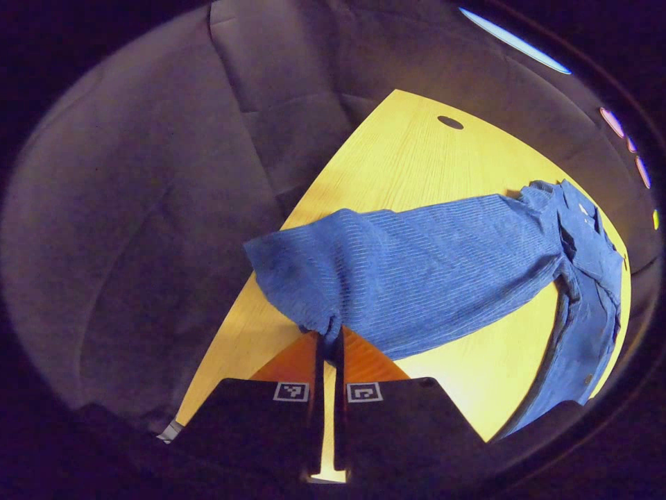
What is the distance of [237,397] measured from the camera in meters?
0.062

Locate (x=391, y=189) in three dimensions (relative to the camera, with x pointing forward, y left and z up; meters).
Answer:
(0.233, -0.065, 0.077)

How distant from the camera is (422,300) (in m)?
0.177

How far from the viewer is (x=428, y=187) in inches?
9.31

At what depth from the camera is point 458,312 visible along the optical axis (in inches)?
6.74

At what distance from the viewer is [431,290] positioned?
17.9 cm

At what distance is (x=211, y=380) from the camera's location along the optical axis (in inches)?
5.69

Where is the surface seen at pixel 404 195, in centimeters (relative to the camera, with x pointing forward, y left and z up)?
(23.0, -7.8, 6.9)

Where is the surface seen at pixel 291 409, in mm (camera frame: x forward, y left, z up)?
(59, 15, -65)

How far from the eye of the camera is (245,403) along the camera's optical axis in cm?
5.9

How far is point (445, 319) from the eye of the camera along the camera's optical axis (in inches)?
6.66

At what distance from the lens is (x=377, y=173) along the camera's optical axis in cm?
24.4
